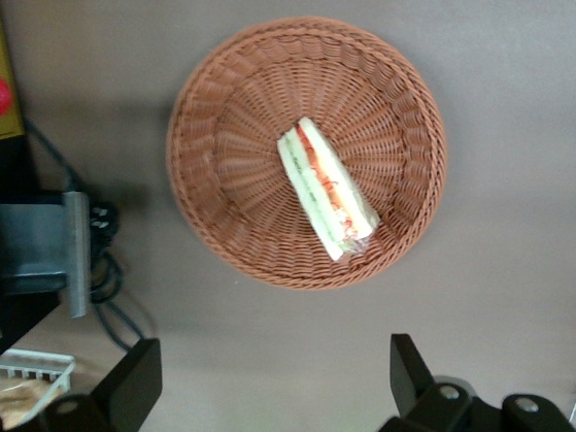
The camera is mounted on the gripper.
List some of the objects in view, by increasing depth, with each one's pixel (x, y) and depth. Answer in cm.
- wrapped sandwich: [340, 217], 37.6 cm
- brown wicker basket: [381, 119], 44.3 cm
- white plastic basket: [57, 369], 55.3 cm

